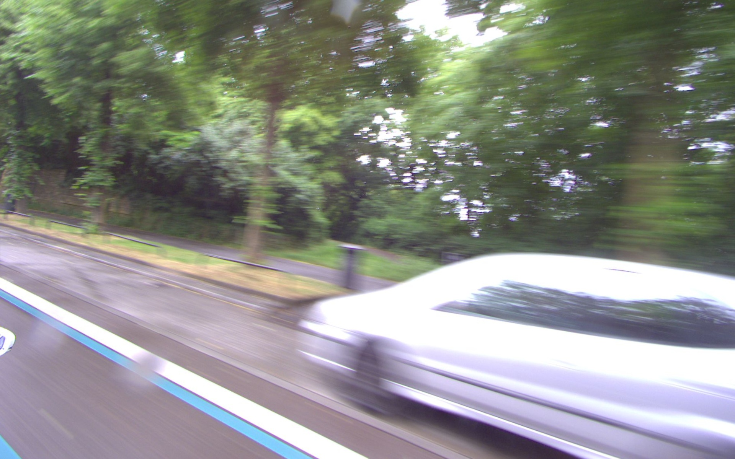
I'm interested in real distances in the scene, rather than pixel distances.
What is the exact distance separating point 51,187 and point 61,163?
2451mm

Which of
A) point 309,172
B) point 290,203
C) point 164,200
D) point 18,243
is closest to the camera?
point 18,243

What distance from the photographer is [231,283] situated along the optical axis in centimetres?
817

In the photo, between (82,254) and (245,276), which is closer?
(245,276)

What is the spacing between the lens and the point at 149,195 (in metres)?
21.5

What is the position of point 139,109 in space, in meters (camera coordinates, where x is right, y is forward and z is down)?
(-7.61, 12.49, -4.16)

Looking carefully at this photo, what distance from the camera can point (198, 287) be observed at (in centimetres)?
793

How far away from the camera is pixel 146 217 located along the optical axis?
2124cm

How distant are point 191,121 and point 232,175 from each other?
16.6ft

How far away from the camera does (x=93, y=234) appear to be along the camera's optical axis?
1337 centimetres

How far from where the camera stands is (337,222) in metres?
33.2

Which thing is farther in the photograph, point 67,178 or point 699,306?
point 67,178

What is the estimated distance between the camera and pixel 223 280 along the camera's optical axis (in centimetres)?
837

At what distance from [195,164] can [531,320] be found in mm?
18018

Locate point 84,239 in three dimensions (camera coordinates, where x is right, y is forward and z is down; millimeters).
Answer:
(-9256, 12299, -10)

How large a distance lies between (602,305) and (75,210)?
103 ft

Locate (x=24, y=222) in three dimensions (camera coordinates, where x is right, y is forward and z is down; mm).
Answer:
(-14963, 16394, -741)

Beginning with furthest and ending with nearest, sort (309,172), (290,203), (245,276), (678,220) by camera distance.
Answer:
(309,172), (290,203), (245,276), (678,220)

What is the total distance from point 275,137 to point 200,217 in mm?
12007

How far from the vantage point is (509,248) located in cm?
1407

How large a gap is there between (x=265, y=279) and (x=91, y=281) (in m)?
3.38

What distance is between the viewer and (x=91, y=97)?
13.6 meters

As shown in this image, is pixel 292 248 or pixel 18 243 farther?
pixel 292 248
